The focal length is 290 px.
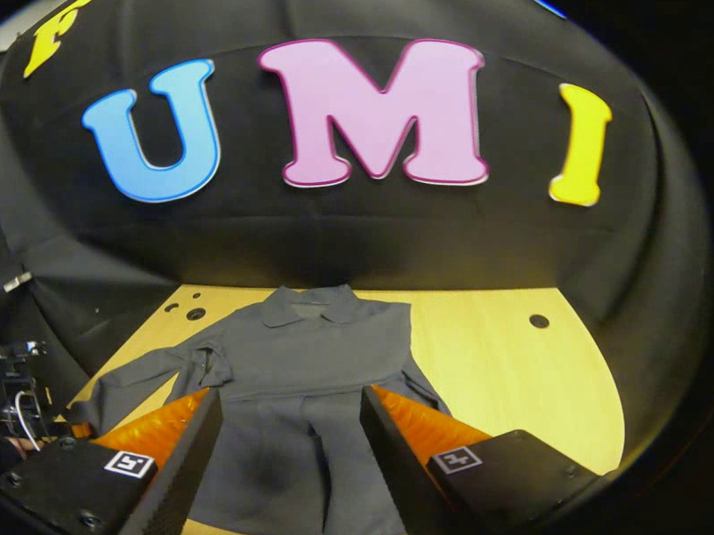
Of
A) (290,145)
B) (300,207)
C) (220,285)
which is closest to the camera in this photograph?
(290,145)

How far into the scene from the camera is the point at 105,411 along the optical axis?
31.8cm

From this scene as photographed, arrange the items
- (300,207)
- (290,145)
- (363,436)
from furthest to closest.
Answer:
(300,207) > (290,145) > (363,436)

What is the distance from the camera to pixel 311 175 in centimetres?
46.9

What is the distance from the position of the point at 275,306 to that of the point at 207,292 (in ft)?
0.76

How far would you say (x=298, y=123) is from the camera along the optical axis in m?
0.40

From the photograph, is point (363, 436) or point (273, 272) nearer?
point (363, 436)

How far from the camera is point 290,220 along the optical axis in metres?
0.55

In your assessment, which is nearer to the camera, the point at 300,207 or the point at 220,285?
the point at 300,207

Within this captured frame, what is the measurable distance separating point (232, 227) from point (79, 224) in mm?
481

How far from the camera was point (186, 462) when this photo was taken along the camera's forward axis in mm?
64

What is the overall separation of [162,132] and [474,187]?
1.914 feet

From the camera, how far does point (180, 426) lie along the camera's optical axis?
0.279 feet

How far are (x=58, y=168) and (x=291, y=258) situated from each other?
67.2 cm

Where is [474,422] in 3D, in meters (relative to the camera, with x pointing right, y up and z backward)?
(0.214, -0.282, -0.384)

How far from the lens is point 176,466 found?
0.190 feet

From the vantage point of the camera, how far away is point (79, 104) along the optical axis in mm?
270

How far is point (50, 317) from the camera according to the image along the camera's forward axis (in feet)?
1.67

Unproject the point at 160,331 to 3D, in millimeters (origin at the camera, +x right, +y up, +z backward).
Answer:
(-475, -185, -565)

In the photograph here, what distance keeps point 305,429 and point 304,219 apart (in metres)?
0.43

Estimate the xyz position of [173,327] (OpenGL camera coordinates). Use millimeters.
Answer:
(-445, -173, -586)

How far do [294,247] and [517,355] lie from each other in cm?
55.2

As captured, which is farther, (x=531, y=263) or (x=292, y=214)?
(x=531, y=263)
